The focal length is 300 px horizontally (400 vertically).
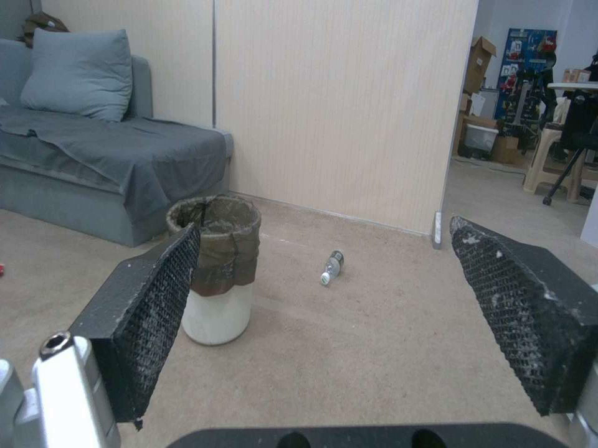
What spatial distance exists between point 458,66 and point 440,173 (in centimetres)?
37.2

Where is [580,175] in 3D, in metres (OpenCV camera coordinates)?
(2.190, -0.297, 2.319)

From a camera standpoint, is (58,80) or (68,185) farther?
(58,80)

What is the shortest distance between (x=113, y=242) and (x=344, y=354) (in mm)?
960

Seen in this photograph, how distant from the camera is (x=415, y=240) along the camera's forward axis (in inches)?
59.42

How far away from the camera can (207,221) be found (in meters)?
0.90

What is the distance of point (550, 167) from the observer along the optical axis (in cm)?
253.4

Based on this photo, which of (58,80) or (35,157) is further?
(58,80)

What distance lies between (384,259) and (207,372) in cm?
83.9

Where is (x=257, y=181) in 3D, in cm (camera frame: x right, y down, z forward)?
(-24.5, -19.6, 178.8)

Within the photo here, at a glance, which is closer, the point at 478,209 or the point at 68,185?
the point at 68,185

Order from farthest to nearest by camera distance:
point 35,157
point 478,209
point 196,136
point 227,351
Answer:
point 478,209, point 196,136, point 35,157, point 227,351

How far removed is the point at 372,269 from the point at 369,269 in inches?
0.54

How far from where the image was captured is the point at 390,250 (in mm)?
1383

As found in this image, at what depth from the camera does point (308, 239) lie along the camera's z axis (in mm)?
1383

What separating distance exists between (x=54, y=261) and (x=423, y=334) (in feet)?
4.12

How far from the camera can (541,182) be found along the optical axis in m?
2.54

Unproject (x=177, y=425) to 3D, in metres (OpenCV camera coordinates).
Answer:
(-0.247, 0.306, 0.614)

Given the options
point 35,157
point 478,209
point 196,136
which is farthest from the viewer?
point 478,209

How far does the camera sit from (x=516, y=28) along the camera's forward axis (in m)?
5.44

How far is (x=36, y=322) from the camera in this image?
81.2cm

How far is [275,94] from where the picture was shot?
1.62 metres

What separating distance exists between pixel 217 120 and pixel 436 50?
3.869ft
